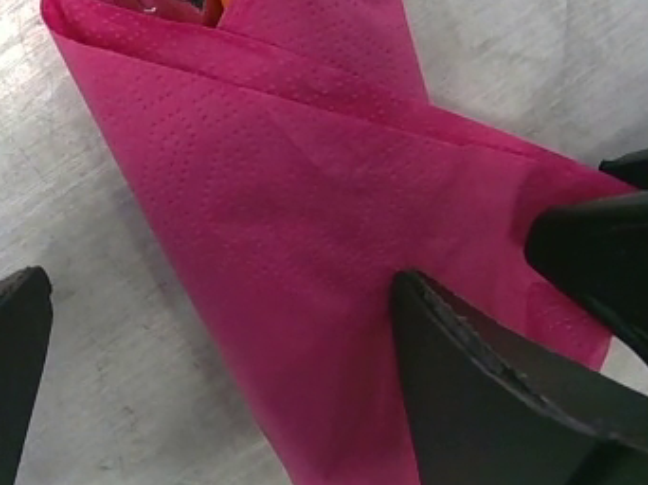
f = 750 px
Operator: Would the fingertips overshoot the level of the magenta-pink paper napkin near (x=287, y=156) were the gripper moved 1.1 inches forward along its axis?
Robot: yep
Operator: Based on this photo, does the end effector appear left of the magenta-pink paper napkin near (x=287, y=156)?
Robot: yep
